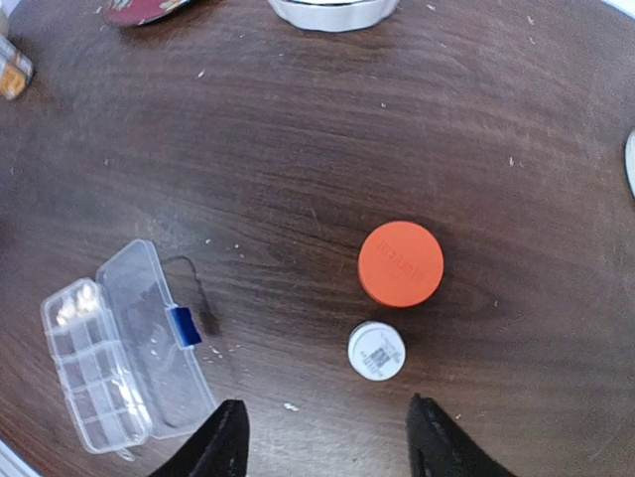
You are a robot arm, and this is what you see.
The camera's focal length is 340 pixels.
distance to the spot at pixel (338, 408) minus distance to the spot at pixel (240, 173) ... -3.9 cm
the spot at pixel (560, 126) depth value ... 22.7 cm
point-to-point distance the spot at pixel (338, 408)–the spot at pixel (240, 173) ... 17.4 cm
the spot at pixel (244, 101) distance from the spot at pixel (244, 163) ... 5.6 cm
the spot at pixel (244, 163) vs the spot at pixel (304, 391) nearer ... The spot at pixel (304, 391)
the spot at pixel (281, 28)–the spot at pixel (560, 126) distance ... 26.1 cm
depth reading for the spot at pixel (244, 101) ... 24.9 cm
